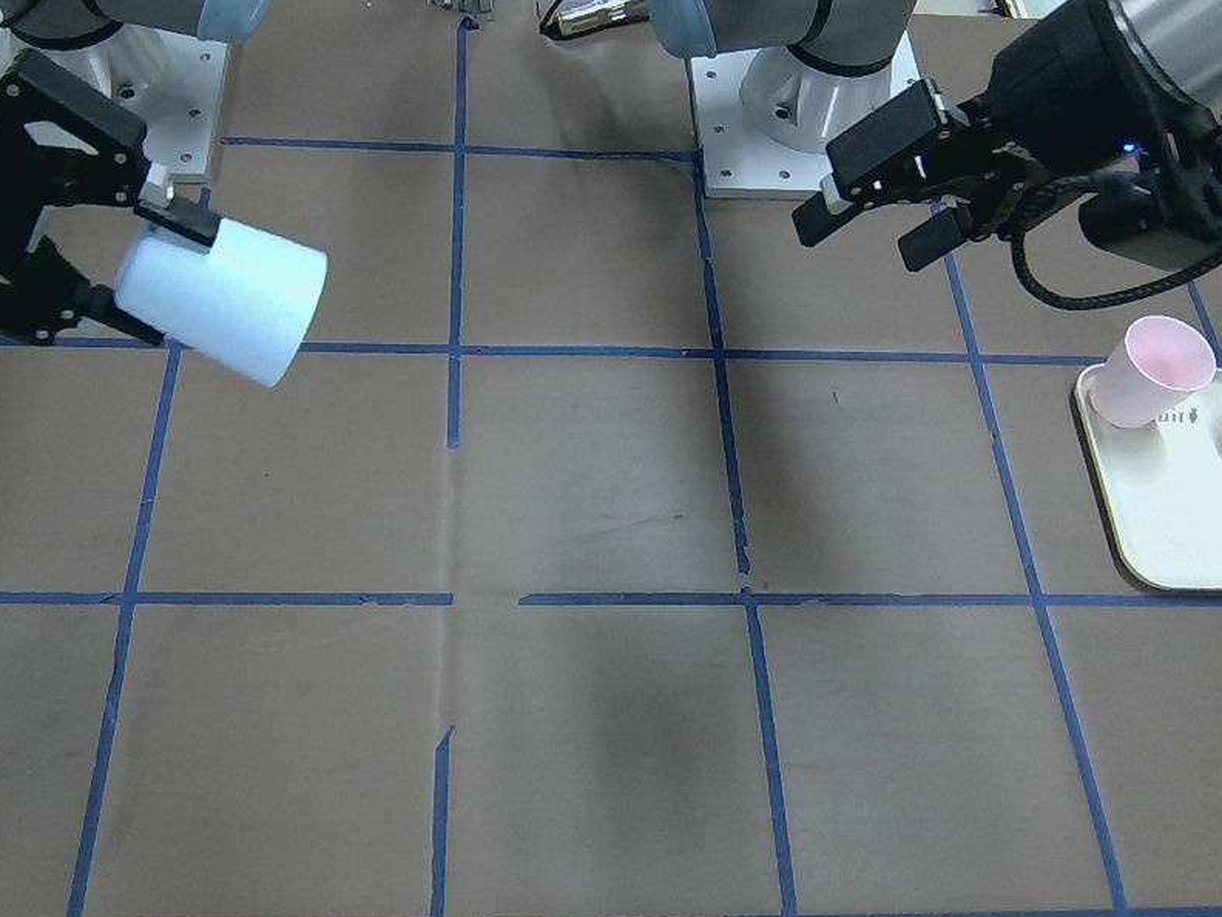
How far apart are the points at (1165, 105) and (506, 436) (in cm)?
57.8
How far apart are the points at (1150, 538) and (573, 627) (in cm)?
49.6
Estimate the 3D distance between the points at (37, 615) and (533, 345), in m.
0.465
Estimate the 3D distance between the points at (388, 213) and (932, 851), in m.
0.721
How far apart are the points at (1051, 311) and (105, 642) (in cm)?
88.4
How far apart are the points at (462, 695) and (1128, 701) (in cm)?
51.7
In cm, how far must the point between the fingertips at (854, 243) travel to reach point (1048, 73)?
14.4
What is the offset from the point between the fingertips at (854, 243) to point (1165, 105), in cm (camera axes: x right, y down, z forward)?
8.6, -3.0, -14.9
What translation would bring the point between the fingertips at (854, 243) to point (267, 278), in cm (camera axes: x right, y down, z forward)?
-30.5, 3.2, -8.0
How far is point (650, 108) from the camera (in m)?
1.134
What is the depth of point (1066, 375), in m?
0.985
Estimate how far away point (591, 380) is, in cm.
95.8
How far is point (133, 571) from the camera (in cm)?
85.5
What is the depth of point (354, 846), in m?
0.757
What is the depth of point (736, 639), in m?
0.842
